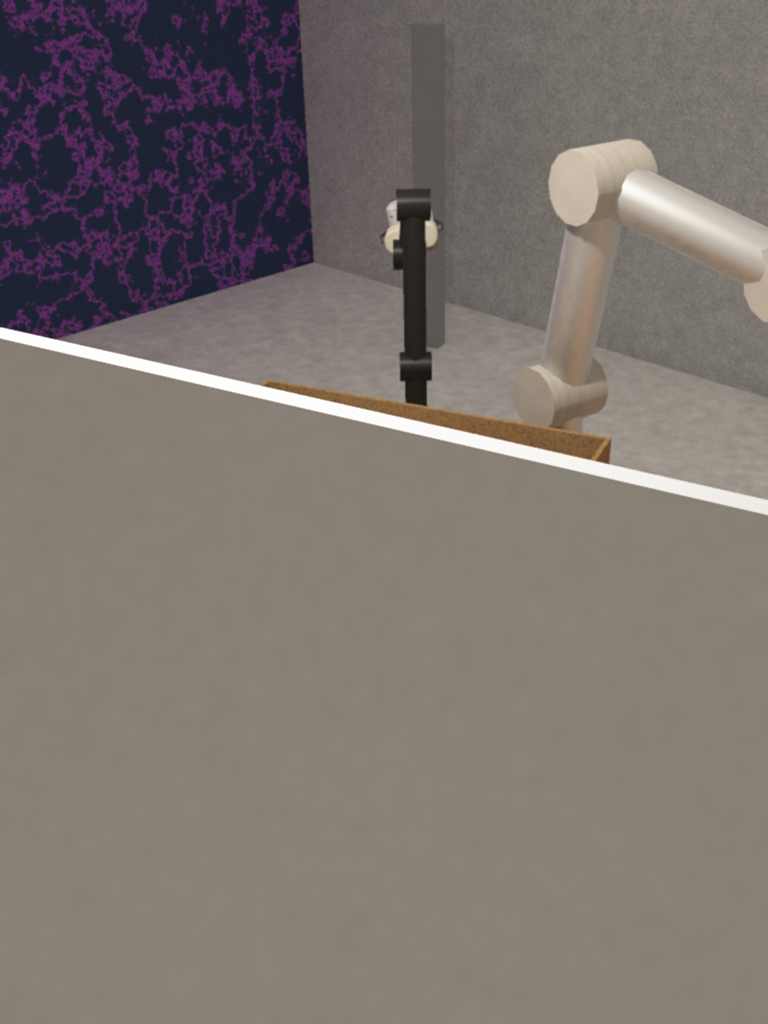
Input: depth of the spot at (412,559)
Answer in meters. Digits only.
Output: 0.92
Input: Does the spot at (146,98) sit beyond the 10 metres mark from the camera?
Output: No.
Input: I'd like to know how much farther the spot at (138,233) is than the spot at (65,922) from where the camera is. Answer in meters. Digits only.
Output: 3.79
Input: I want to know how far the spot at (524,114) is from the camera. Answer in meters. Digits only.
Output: 4.79
